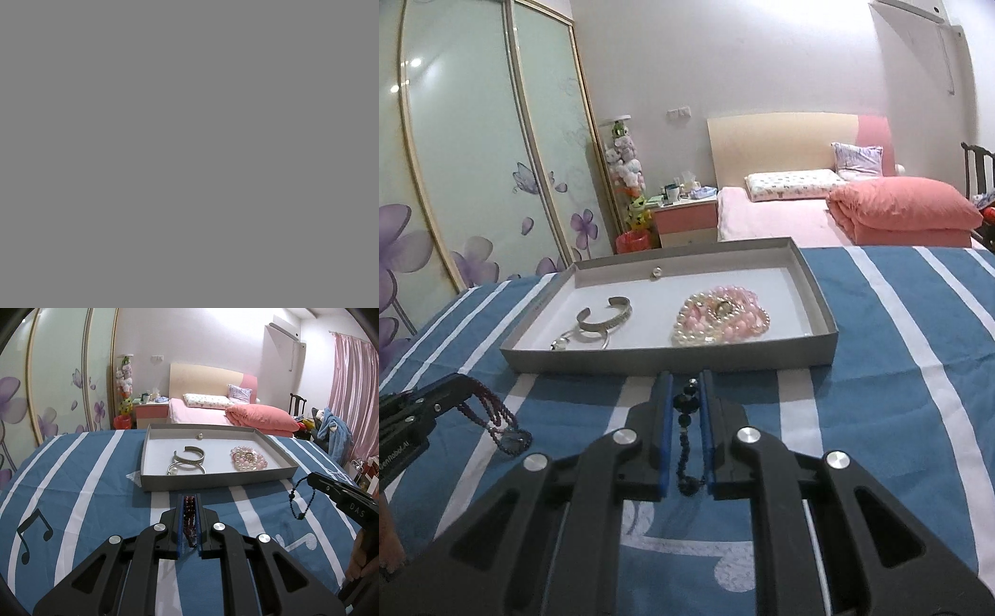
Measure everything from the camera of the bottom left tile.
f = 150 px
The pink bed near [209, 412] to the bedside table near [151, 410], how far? ~0.75m.
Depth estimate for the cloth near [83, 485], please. ~0.21m.
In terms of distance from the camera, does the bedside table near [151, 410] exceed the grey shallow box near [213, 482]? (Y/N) Y.
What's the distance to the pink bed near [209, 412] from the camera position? ~1.65m.
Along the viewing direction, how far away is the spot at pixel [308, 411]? ~2.03m.
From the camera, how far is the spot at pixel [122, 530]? ~0.16m.
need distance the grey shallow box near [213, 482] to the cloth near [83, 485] ~0.23m.
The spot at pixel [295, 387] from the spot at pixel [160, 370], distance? ~2.74m.
